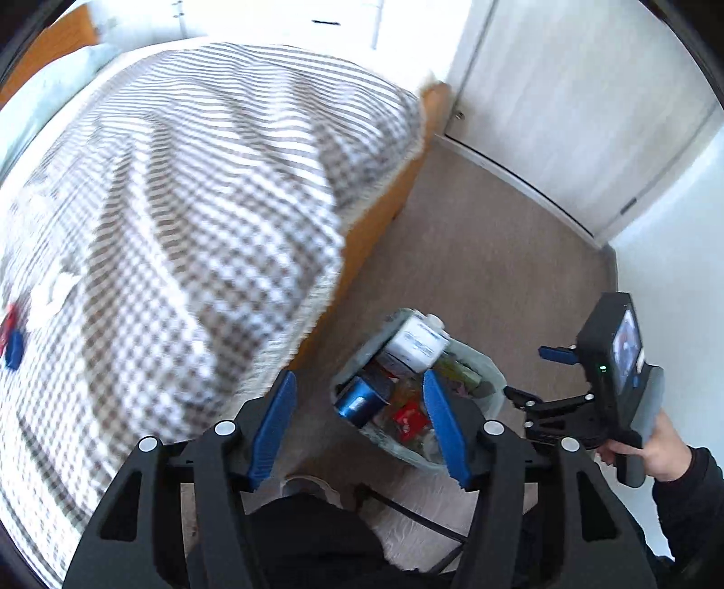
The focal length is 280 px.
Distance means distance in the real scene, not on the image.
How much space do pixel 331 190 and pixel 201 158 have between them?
15.8 cm

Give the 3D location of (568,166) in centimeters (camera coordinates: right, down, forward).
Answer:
(79.3, -52.2, 73.1)

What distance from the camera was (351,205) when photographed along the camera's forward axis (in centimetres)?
27.6

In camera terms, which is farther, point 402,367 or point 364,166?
point 402,367

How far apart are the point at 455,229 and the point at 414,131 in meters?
0.52

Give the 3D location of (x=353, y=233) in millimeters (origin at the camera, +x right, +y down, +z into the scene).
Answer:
(-6, -92, 351)

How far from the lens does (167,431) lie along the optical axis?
0.16 metres

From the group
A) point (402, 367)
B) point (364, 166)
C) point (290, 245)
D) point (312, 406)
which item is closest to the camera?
point (290, 245)

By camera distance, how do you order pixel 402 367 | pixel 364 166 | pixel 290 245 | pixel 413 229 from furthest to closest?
pixel 413 229, pixel 402 367, pixel 364 166, pixel 290 245

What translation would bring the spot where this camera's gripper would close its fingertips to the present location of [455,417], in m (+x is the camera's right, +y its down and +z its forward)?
(0.033, 0.003, -0.047)

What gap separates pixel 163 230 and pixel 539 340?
0.91 meters

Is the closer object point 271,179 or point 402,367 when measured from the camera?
point 271,179

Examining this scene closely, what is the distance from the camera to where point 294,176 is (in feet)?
0.75

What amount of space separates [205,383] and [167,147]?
288 millimetres

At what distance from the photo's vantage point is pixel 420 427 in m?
0.48

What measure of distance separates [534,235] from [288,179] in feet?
3.19

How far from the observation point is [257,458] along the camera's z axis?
6.7cm

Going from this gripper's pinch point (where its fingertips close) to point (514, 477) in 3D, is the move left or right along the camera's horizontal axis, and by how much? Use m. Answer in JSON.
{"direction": "right", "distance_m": 0.040}

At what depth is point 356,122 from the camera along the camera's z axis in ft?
0.90

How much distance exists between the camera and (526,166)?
2.778ft

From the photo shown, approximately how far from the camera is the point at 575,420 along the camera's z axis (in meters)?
0.17

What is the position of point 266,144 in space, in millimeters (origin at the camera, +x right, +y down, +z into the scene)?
(-95, -166, 243)

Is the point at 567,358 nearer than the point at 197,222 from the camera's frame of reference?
No

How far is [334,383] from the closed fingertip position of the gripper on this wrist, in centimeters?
30.5

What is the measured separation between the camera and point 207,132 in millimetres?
256

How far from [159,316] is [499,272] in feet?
2.79

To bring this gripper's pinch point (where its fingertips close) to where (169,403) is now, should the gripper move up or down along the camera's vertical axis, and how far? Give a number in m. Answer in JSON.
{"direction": "down", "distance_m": 0.038}
